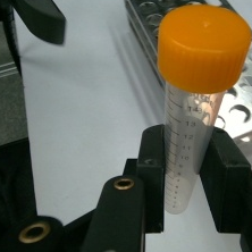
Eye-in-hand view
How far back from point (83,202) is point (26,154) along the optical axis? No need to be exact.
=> roughly 20 cm
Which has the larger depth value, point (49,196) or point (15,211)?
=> point (15,211)
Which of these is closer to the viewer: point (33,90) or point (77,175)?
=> point (77,175)
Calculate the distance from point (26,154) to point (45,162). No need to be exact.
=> roughly 19 cm
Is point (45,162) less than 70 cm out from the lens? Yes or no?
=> yes
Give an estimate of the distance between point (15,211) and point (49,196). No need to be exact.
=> roughly 15 cm
